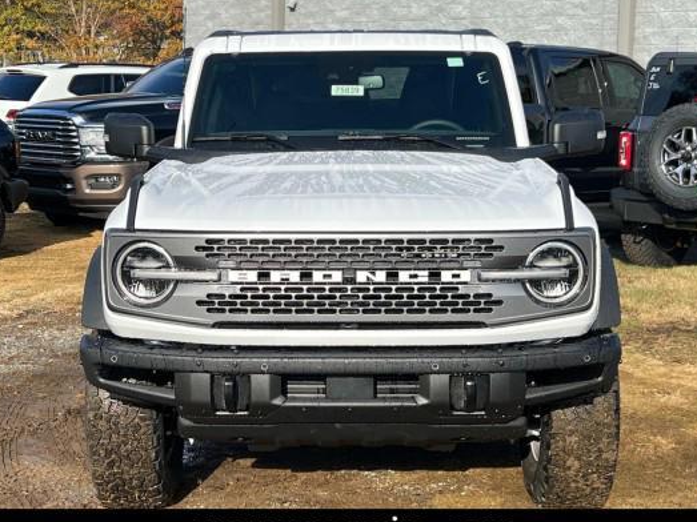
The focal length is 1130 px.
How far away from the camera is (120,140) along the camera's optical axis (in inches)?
202

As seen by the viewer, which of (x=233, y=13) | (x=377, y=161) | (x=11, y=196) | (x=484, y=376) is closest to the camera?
(x=484, y=376)

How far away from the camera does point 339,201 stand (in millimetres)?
3877

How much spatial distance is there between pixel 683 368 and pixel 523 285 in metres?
3.20

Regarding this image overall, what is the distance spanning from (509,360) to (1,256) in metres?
8.18

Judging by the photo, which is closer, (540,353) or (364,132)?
(540,353)

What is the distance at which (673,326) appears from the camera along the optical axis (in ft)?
25.2

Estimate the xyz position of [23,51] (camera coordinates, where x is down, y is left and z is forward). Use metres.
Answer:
(-10.65, 16.50, 57.48)

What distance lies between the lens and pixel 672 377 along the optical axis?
643 centimetres

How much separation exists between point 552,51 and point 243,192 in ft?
23.5

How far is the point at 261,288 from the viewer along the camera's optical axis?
12.3 feet

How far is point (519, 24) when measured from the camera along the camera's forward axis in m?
21.2

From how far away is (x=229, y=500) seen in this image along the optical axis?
4584mm

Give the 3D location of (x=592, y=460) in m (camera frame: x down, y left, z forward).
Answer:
(0.71, -0.87, 4.06)

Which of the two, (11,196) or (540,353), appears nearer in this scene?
(540,353)

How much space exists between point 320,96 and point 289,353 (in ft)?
5.95

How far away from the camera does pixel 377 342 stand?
3.73 meters

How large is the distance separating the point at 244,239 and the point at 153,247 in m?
0.32

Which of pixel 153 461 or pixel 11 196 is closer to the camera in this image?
pixel 153 461

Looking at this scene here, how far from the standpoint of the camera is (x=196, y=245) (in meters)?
3.77

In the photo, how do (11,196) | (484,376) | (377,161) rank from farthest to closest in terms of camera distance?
(11,196), (377,161), (484,376)

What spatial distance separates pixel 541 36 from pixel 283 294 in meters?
18.1

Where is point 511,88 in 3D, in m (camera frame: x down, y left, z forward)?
(-0.79, -0.75, 5.20)
